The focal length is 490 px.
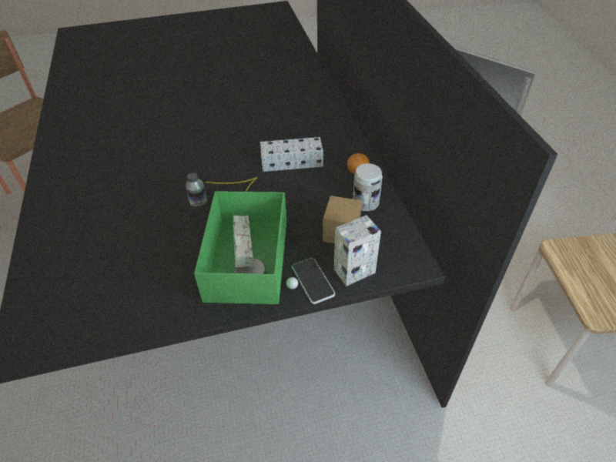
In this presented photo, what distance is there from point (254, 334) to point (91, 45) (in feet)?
5.05

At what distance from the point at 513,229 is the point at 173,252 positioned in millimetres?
928

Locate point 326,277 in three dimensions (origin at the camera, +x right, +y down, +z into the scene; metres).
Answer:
(0.049, 0.127, 1.344)

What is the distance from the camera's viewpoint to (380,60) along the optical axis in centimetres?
193.5

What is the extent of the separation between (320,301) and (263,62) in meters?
1.29

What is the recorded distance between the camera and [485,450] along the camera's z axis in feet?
6.24

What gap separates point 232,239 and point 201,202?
0.17m

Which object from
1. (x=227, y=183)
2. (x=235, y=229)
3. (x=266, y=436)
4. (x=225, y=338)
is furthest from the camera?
(x=225, y=338)

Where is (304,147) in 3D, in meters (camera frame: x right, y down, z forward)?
(-0.011, -0.276, 1.633)

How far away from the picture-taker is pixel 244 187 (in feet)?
5.26

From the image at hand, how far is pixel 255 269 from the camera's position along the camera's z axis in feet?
4.33

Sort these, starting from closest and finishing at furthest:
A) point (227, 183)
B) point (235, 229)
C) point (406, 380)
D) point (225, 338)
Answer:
point (235, 229) → point (227, 183) → point (406, 380) → point (225, 338)

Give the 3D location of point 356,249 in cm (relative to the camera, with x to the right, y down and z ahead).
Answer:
(12.2, 4.5, 123.0)

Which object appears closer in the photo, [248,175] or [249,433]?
[248,175]

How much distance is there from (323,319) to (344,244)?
45.68 inches

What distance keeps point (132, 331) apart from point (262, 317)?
326mm

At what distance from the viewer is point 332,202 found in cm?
141.0

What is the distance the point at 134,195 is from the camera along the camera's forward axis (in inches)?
62.28

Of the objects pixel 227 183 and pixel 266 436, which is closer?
pixel 227 183

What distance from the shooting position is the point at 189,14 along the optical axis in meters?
2.52

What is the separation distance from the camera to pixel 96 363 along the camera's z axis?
2.18 m

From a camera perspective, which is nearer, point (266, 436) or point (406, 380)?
point (266, 436)

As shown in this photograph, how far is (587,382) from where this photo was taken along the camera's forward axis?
6.847 feet
